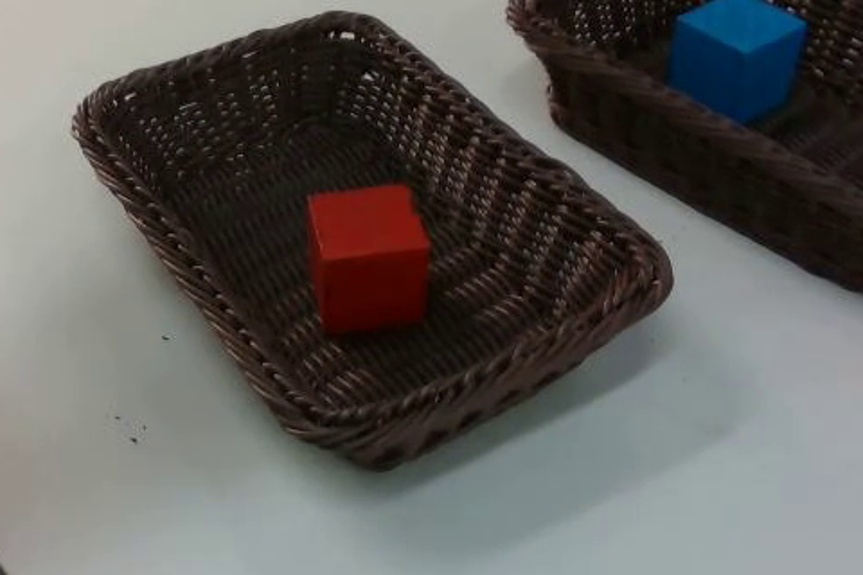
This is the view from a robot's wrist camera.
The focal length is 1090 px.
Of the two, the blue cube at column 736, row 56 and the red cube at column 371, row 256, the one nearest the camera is the red cube.
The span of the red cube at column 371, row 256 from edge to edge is 5.4 centimetres.
